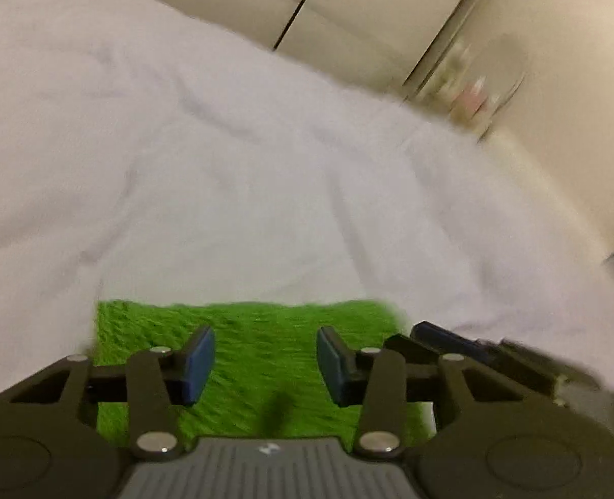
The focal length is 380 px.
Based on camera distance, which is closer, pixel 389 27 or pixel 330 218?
pixel 330 218

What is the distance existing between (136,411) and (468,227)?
755mm

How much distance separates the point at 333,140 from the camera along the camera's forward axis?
68.2 centimetres

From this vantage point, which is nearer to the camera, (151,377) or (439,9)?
(151,377)

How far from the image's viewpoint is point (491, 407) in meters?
0.07

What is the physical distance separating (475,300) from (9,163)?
630 millimetres

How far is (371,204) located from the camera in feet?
1.91

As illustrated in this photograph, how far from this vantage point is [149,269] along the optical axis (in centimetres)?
25.3

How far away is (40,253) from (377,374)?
217 mm

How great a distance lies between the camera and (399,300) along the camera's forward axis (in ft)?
1.45

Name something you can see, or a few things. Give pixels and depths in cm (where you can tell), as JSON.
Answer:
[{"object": "folded green knitted garment", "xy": [260, 350]}, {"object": "pale lilac bedsheet", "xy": [225, 172], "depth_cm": 41.4}]

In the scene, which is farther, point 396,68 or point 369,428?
point 396,68

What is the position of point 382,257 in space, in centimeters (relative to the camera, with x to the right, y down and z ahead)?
(9.9, 1.1, 48.9)

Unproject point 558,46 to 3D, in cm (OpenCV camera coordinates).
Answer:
(142.9, -109.2, 151.3)

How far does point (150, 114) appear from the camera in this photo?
1.301 ft

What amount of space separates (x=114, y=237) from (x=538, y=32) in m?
2.39

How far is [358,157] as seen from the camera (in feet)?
2.27

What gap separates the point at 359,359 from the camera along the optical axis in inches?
4.04
